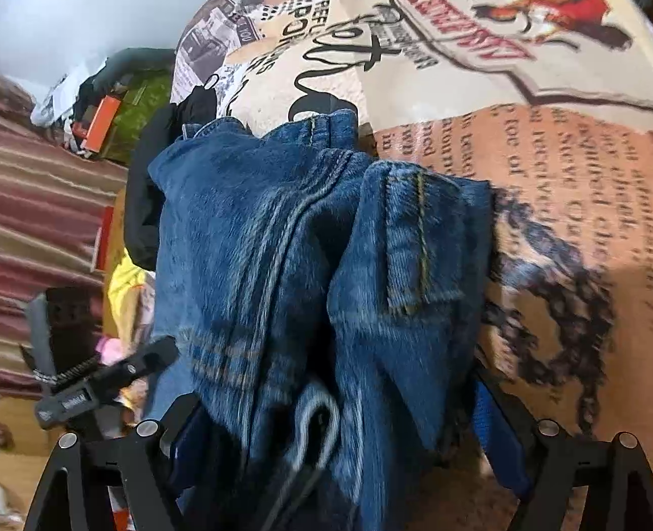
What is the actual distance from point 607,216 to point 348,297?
9.4 cm

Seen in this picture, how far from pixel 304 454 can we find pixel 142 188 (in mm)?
408

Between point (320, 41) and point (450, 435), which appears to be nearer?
point (450, 435)

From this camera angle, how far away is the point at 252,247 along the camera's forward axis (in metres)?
0.08

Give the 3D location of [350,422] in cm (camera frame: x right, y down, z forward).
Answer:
(0.6, 4.2, 7.5)

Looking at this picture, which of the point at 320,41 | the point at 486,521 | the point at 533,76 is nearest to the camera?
the point at 486,521

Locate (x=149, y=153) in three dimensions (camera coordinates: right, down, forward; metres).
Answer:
(-0.277, -0.178, 0.408)

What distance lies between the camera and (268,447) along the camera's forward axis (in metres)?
0.08

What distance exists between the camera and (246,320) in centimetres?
8.0

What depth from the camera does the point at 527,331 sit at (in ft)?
0.29

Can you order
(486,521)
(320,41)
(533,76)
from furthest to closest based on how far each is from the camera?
(320,41) → (533,76) → (486,521)

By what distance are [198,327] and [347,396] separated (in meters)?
0.05

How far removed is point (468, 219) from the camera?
3.65 inches

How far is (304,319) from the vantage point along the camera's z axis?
0.08 meters

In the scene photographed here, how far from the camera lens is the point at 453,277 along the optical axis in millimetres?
84

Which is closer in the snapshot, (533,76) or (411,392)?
(411,392)

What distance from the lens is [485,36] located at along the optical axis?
15.9cm

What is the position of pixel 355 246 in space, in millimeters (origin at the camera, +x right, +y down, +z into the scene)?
(8, -5, 85)

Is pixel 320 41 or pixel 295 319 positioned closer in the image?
pixel 295 319

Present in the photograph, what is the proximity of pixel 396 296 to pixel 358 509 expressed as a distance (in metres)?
0.06

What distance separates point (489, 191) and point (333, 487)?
0.11m

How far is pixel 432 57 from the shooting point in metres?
0.14

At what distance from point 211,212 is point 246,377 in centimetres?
5.0
